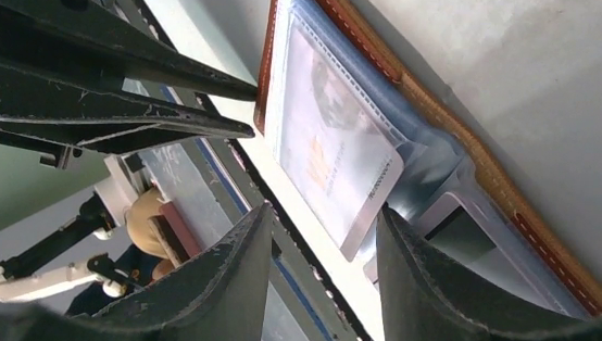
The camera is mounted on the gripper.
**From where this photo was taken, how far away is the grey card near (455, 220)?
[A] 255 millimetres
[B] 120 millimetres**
[B] 120 millimetres

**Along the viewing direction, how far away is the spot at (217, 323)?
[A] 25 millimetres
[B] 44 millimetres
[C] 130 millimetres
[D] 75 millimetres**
[D] 75 millimetres

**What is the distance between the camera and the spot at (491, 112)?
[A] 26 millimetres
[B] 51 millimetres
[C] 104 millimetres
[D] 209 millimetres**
[C] 104 millimetres

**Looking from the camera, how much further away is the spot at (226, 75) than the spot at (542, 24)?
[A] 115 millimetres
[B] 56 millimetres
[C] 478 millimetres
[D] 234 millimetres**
[A] 115 millimetres

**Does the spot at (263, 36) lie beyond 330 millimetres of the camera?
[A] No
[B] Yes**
[A] No

